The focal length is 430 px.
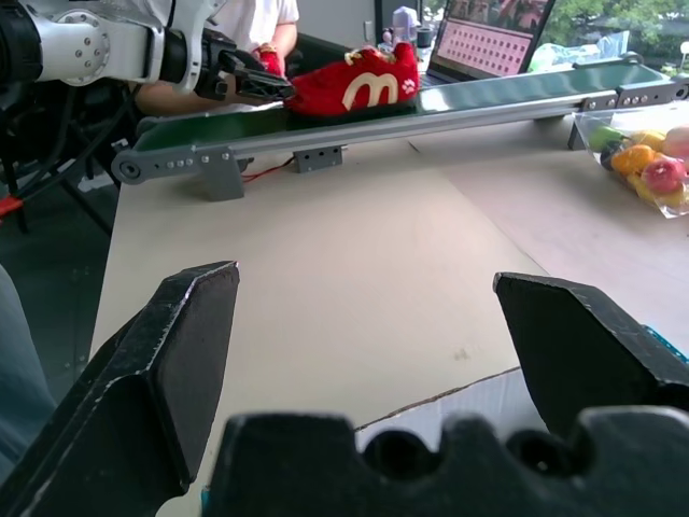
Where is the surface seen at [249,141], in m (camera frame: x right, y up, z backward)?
(-0.101, 0.129, -0.477)

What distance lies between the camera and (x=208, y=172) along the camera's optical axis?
48.0 cm

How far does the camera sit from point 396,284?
368 millimetres

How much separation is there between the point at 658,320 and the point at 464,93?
1.139 feet

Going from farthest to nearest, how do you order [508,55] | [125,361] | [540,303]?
[508,55] > [540,303] > [125,361]

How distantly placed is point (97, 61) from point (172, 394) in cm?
39.4

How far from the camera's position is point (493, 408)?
206 millimetres

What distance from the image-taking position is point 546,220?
42.7 cm

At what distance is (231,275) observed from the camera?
10.1cm

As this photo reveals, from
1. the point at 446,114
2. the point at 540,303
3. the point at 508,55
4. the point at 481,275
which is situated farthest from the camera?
the point at 508,55

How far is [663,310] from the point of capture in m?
0.318

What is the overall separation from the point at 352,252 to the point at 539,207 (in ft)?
0.680

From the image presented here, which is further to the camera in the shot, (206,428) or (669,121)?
(669,121)

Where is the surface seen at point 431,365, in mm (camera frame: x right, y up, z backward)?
(64, -76, -298)

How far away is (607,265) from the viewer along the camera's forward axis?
0.366 metres

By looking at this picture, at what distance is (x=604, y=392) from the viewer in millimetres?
67

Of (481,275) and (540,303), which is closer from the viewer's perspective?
(540,303)

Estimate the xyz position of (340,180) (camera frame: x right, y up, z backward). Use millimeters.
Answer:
(1, 93, -521)

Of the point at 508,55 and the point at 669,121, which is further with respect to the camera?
the point at 508,55

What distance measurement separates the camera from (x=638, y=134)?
44.2cm

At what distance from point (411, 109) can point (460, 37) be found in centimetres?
52.6

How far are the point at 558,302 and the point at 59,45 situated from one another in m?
0.394

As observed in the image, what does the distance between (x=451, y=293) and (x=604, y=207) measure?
0.211m
